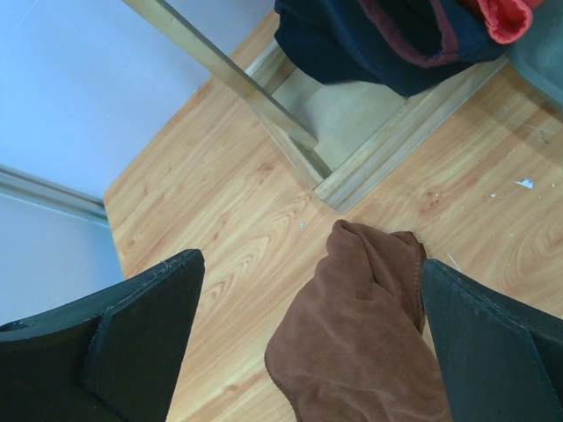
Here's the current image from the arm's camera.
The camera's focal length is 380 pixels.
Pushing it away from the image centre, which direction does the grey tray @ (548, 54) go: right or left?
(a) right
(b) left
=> a
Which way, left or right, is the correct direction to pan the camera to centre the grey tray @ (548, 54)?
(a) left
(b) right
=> b
